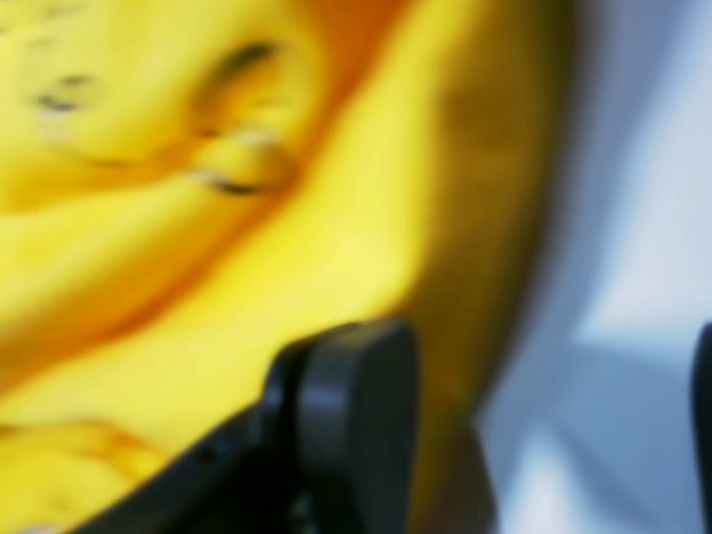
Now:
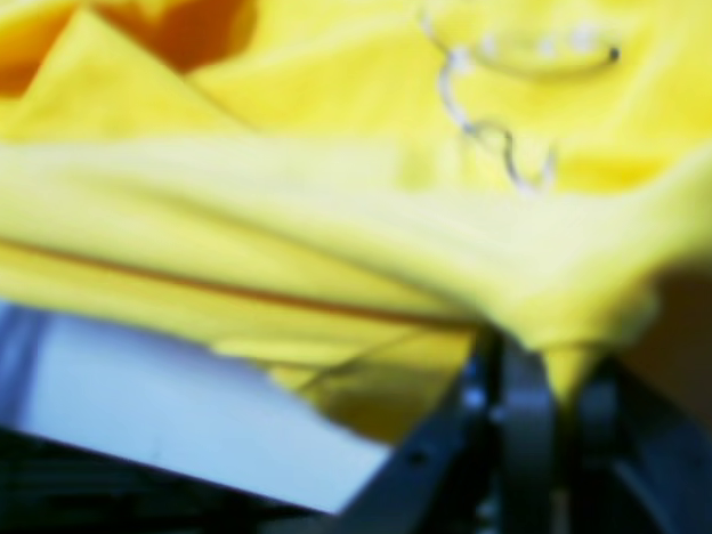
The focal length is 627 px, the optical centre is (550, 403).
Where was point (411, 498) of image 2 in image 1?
on the gripper
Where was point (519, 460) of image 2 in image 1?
moved
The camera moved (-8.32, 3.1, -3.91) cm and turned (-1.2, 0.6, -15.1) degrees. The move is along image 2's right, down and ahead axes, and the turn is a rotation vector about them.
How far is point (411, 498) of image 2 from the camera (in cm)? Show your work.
In image 1: it moves with the camera, so can't triangulate
Estimated depth ≈ 7.6 cm
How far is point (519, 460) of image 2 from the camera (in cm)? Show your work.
In image 1: it moved, so can't triangulate
Estimated depth ≈ 9.2 cm
